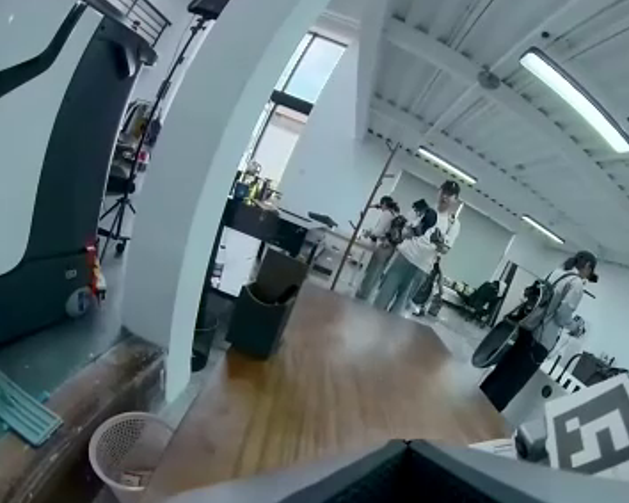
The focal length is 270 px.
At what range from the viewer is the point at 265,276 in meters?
0.483

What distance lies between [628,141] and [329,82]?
5.363 m

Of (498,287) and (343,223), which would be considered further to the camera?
(343,223)

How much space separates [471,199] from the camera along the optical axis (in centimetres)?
366.6

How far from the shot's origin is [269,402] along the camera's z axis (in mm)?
340

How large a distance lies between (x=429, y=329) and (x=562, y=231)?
4.213 metres

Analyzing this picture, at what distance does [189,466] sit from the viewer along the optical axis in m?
0.215

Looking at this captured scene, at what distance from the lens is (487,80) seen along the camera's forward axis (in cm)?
168.4

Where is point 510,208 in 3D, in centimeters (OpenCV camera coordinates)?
(297.9, -79.5, 348.0)

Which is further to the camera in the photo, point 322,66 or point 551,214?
point 322,66

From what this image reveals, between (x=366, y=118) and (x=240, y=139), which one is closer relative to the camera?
(x=240, y=139)

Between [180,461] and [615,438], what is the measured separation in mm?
350

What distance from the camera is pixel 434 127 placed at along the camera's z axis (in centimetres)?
345.2

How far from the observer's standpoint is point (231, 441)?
26.1cm

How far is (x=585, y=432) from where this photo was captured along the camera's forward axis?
76mm

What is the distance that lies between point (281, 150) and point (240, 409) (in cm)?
613.0

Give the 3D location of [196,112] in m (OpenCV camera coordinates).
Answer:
(-0.395, -0.449, 0.866)
